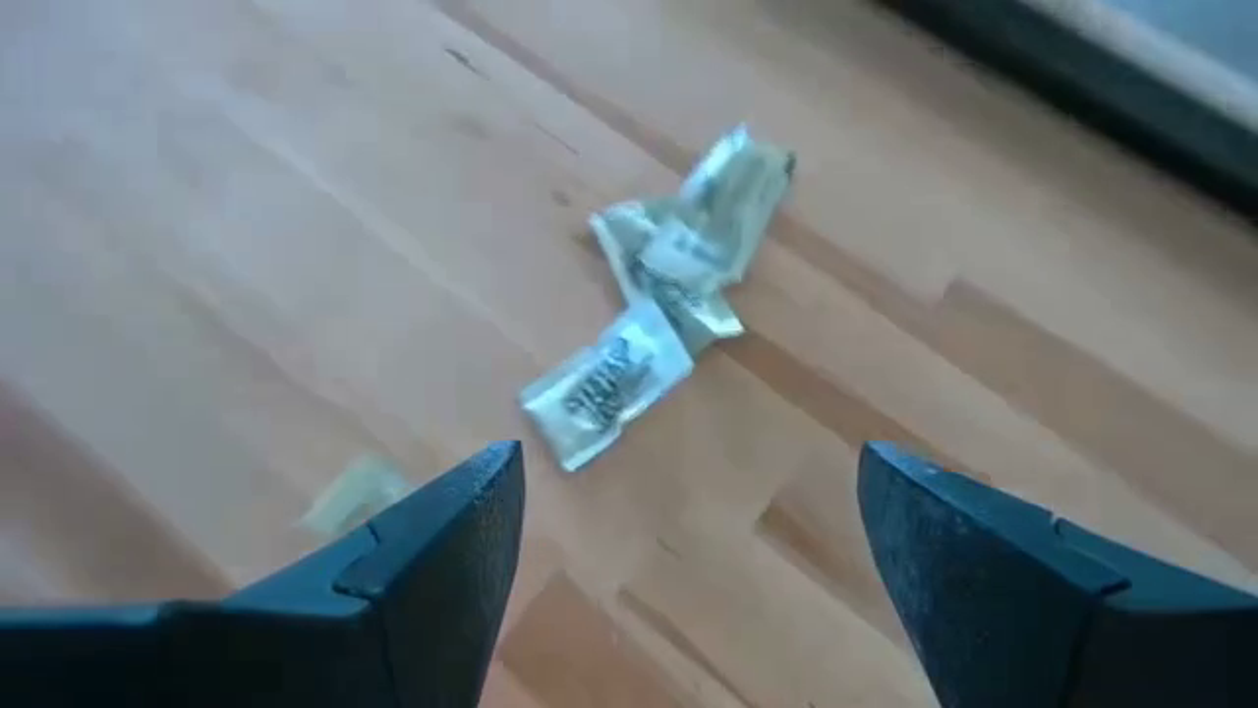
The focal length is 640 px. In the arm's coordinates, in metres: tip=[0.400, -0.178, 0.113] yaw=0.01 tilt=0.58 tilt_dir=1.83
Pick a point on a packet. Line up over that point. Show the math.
Packet: at (622, 372)
Going straight down, the gripper lands at: (724, 474)
Gap right in the image ≈ -0.035 m
Gap up in the image ≈ 0.035 m
Image right, in the arm's axes = (cos(yaw), sin(yaw)) = (cos(0.01), sin(0.01)) = (1.000, 0.010)
Image up, in the arm's axes = (-sin(yaw), cos(yaw)) = (-0.010, 1.000)
Move = gap right * image right + gap up * image up = -0.035 * (1.000, 0.010) + 0.035 * (-0.010, 1.000) = (-0.035, 0.035) m
Target = tip + move = (0.400, -0.178) + (-0.035, 0.035) = (0.365, -0.143) m
Length of the move = sqrt((-0.035)^2 + 0.035^2) = 0.049 m
Lined up already (within 0.02 m)? 0.049 >= 0.02, so no
